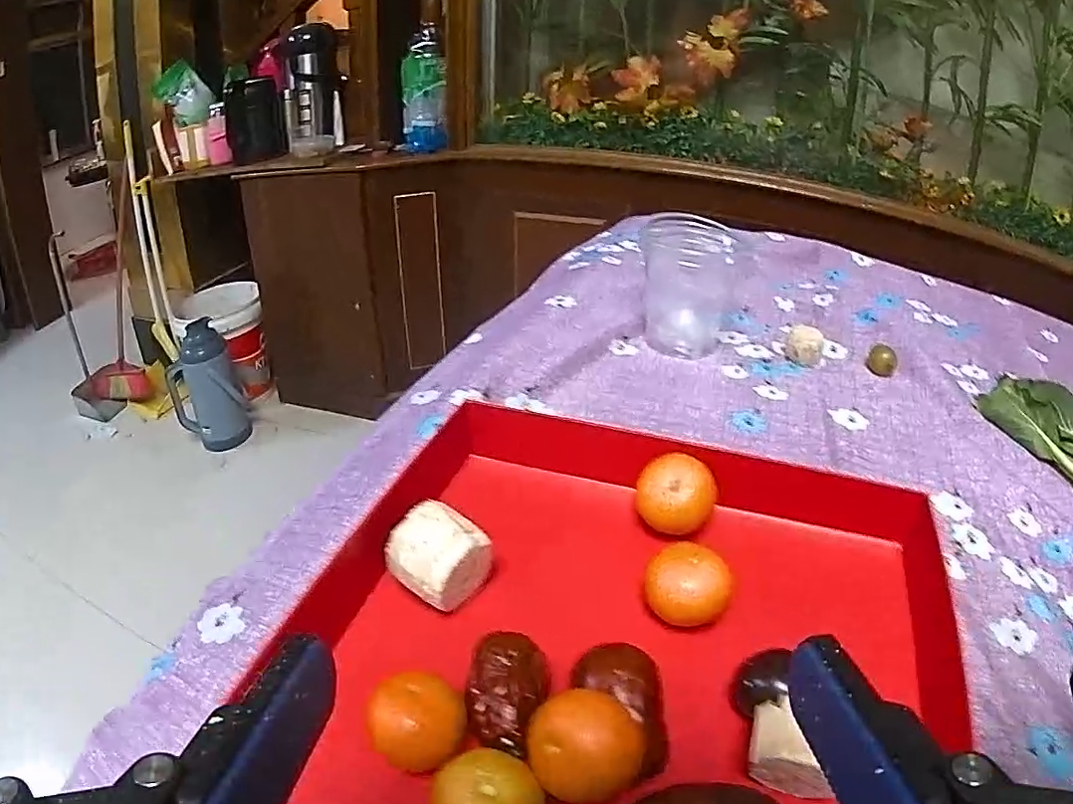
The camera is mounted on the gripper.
<question>If you spun the picture half a turn, which of the pale cut chunk or the small green fruit located at 882,358 would sit lower in the frame?
Options: the pale cut chunk | the small green fruit</question>
<answer>the small green fruit</answer>
<question>If the robot finishes with the pale cut chunk and moves on to the small green fruit located at 882,358, is its sideways motion in the image to the right or left?
Options: right | left</question>
<answer>right</answer>
<question>Which is nearer the left edge of the frame, the pale cut chunk or the small green fruit located at 882,358?
Options: the small green fruit | the pale cut chunk</question>
<answer>the pale cut chunk</answer>
<question>If the robot grabbed at the view's centre and missed the red tray located at 945,595, on which side of the red tray located at 945,595 did that attempt land, left or right?
Options: right | left</question>
<answer>left</answer>
<question>Suppose a laser rangefinder on the camera measures both. Which reflection returns later, the pale cut chunk or the small green fruit located at 882,358?
Options: the pale cut chunk | the small green fruit</question>
<answer>the small green fruit</answer>
<question>In pixel coordinates with the origin at the top-left and y increasing downward, which has the smaller y value: the pale cut chunk or the small green fruit located at 882,358?
Options: the small green fruit | the pale cut chunk</question>
<answer>the small green fruit</answer>
